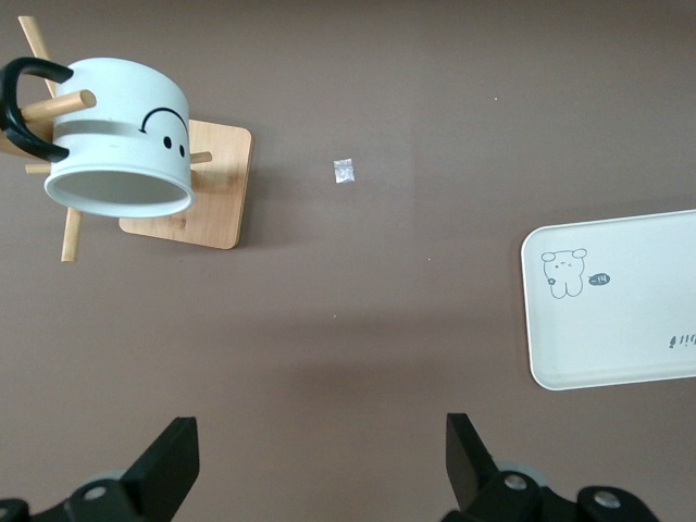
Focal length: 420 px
the cream tray at (620, 299) distance from viewpoint: 55.0 cm
the spot at (144, 115) depth estimate: 28.1 cm
depth reading for the spot at (514, 73): 53.6 cm
point-to-point distance the cream tray at (620, 299)–the spot at (260, 506): 56.4 cm
the spot at (260, 506) distance to camera: 58.5 cm
camera depth of the spot at (668, 90): 53.1 cm
camera range to the spot at (137, 390): 58.1 cm
